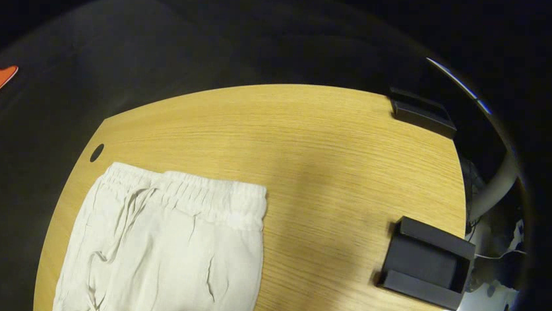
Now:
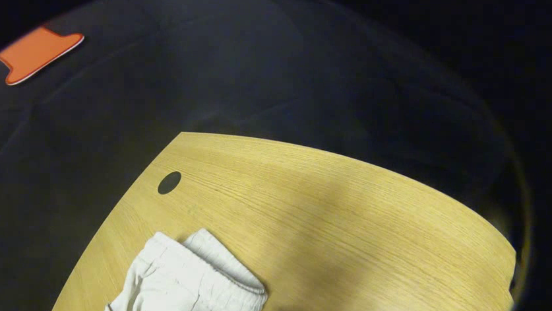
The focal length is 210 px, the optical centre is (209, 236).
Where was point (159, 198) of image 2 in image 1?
[93, 164]
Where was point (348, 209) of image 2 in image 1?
[199, 118]
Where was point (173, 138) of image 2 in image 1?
[99, 125]
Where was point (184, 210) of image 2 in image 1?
[108, 164]
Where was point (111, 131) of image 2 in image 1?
[51, 131]
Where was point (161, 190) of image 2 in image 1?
[92, 159]
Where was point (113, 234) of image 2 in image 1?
[66, 205]
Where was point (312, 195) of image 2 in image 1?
[178, 120]
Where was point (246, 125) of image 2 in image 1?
[155, 101]
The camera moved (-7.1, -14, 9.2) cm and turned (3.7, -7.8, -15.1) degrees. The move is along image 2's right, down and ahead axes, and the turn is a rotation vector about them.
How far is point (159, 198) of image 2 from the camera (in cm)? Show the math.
In image 1: (93, 164)
Lens distortion: too large to triangulate
Estimated depth ≈ 37.1 cm
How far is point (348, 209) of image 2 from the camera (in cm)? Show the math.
In image 1: (199, 118)
Lens distortion: too large to triangulate
Estimated depth ≈ 17.9 cm
